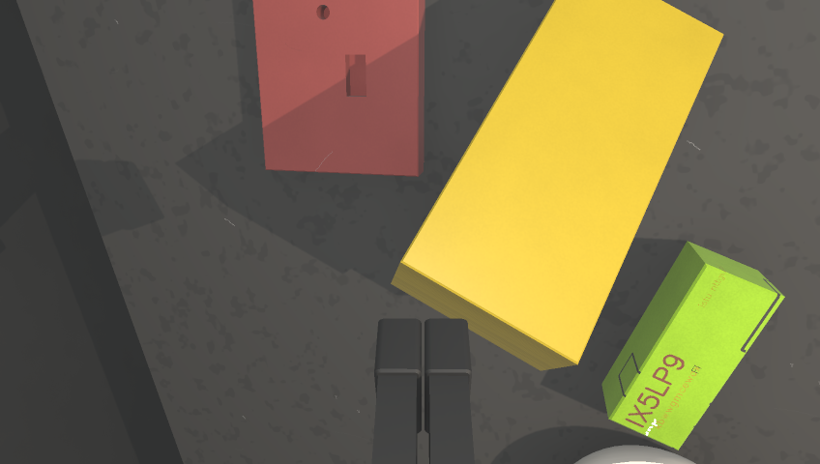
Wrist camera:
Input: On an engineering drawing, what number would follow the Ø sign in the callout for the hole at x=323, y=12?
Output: 0.006 m.
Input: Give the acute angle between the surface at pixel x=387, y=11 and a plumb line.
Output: 90°.
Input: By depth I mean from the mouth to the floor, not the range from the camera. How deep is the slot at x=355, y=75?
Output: 0.005 m.
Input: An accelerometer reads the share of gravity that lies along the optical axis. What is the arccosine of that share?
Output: 21°.
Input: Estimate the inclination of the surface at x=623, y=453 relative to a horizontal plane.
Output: 72°.
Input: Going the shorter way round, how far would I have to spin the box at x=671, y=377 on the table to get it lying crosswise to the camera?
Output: 69°.
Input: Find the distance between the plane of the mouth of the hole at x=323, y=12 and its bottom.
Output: 0.008 m.
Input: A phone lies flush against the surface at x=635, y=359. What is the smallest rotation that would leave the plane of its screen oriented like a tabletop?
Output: 90°.
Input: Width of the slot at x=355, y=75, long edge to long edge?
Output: 0.009 m.
